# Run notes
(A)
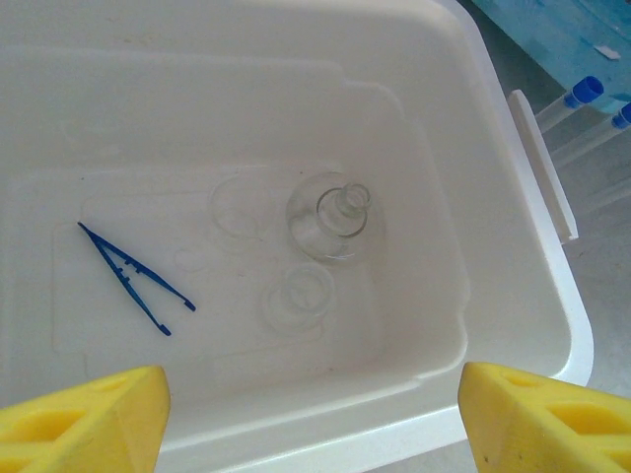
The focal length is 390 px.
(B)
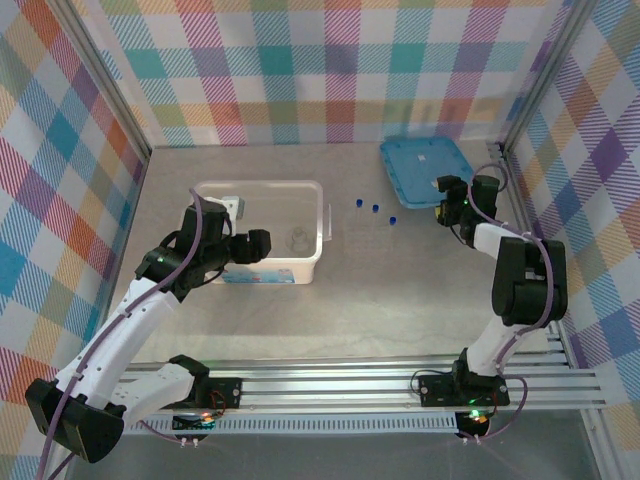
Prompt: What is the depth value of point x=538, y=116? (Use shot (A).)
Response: The camera is 0.293 m from point x=538, y=116.

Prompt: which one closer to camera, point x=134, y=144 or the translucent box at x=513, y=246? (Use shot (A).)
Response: The translucent box at x=513, y=246 is nearer.

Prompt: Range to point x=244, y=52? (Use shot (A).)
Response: Point x=244, y=52 sits about 0.233 m away.

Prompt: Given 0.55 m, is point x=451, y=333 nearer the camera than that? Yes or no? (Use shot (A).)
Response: yes

